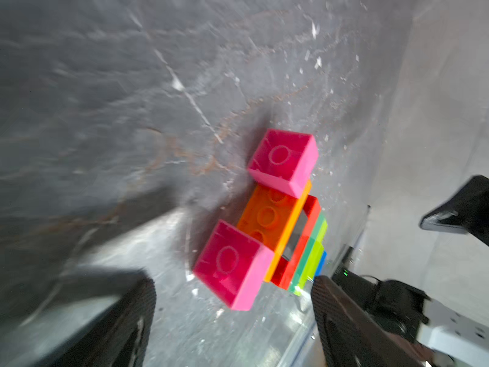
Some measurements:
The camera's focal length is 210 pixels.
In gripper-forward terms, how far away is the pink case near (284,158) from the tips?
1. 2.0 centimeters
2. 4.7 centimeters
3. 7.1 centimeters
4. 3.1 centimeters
2.

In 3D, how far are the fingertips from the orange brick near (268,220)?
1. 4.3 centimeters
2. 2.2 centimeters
1.

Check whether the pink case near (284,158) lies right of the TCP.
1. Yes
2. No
1.

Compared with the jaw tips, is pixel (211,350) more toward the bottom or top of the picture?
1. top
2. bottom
2.

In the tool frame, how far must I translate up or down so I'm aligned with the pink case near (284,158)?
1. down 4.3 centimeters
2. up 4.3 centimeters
2.

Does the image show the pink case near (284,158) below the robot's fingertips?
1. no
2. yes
1.

